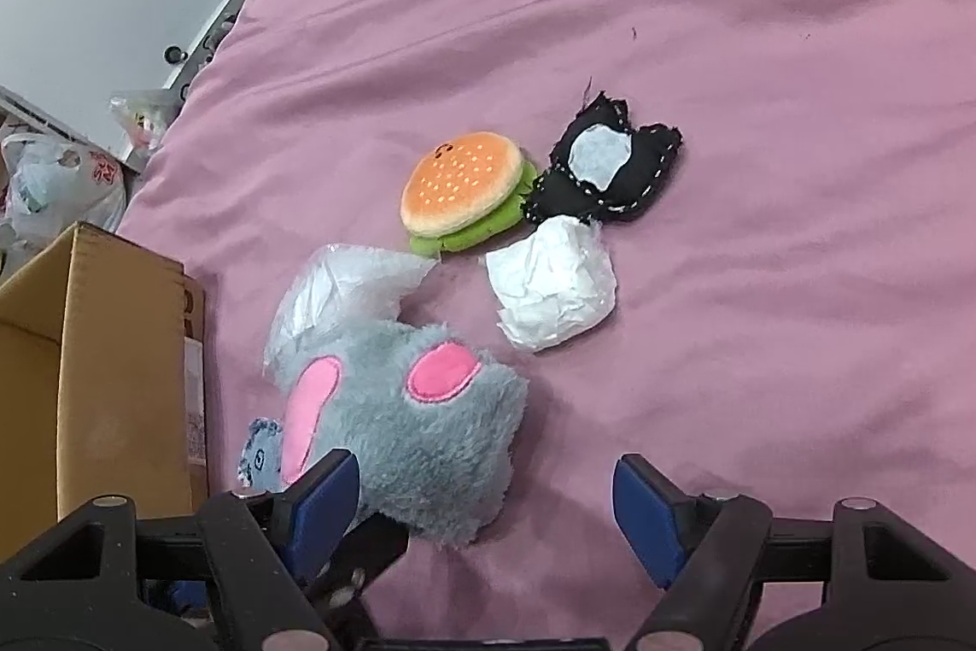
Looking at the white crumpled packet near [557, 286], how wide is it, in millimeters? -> Around 44 mm, I'd say.
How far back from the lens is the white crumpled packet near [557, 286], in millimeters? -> Estimated at 214 mm.
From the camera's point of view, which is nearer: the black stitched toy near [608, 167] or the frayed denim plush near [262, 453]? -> The black stitched toy is closer.
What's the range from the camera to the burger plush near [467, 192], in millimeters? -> 257 mm.
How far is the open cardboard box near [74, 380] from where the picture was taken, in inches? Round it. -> Around 10 in.
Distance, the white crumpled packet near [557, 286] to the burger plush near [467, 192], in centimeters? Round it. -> Roughly 7 cm in a straight line.
